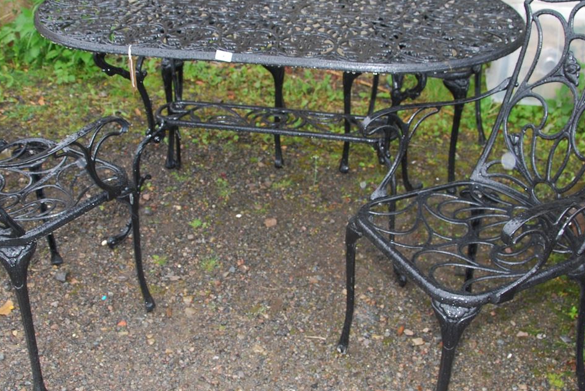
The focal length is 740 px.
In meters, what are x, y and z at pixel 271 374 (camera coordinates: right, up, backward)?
(-0.07, -0.61, -2.53)

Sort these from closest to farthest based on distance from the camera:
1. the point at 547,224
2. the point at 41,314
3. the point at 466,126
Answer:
the point at 547,224 < the point at 41,314 < the point at 466,126

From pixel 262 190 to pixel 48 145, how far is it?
112 cm

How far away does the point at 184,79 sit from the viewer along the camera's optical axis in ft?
14.2

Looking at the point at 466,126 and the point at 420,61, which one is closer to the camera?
the point at 420,61

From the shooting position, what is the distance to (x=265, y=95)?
4167 mm

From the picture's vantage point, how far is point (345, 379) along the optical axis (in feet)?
8.28

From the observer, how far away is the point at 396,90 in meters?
3.11

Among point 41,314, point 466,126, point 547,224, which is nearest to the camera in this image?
point 547,224

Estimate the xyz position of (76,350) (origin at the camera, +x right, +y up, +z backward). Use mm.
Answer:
(-766, -550, -2597)

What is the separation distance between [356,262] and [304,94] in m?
1.45

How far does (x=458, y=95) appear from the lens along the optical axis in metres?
2.93

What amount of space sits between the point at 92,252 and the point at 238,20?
114cm

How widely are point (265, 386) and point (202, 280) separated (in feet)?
1.94

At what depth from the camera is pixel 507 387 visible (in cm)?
252

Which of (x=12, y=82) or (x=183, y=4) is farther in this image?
(x=12, y=82)

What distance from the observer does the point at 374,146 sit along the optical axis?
2862mm

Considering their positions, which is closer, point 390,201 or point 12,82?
point 390,201

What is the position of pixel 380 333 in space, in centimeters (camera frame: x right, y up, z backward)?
(32, -50, -271)

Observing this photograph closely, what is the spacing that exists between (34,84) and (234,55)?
2.32 m

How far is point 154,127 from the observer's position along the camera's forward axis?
3129mm

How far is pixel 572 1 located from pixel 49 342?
2.06 meters

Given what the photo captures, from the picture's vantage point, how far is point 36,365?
7.65 ft
